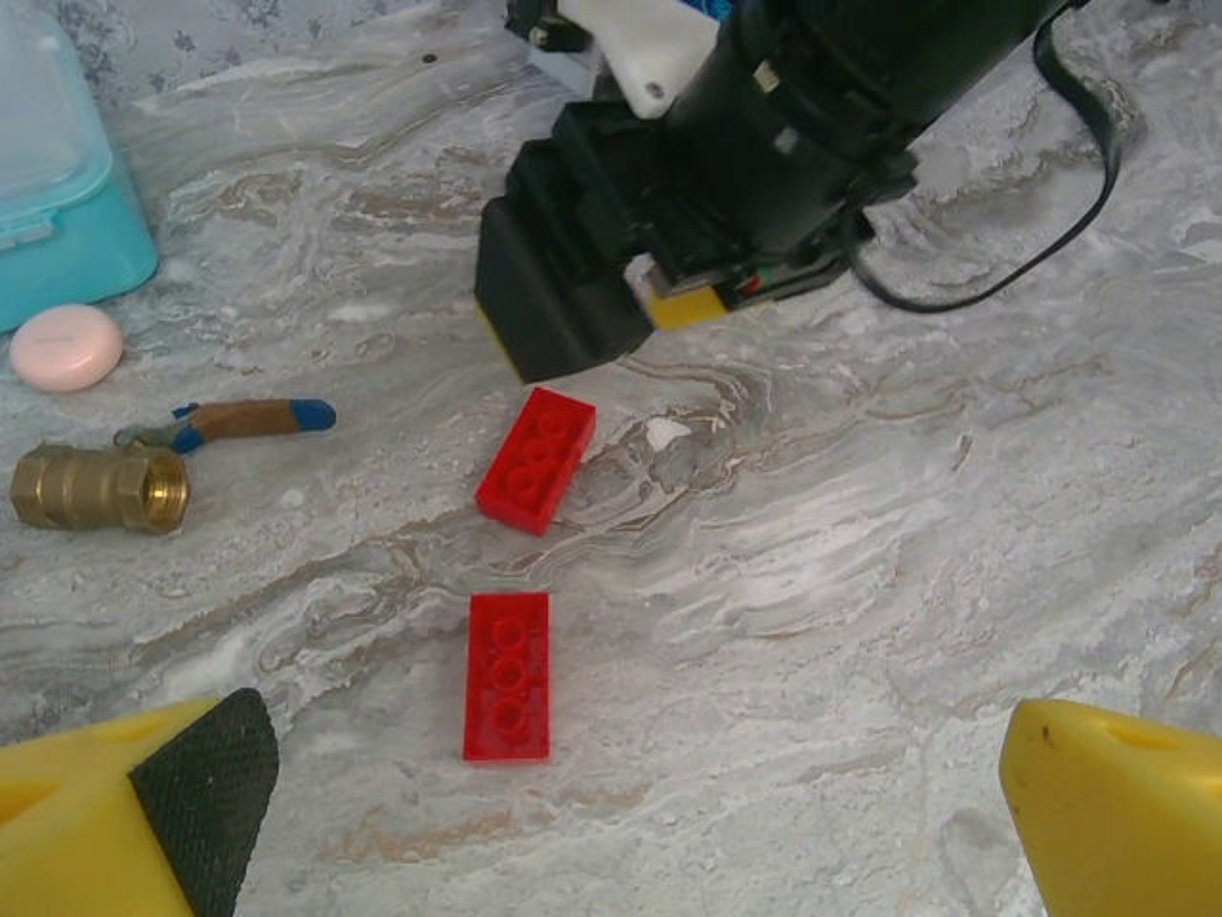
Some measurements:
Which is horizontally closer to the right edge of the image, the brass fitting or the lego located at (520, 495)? the lego
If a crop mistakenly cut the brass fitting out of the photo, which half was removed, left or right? left
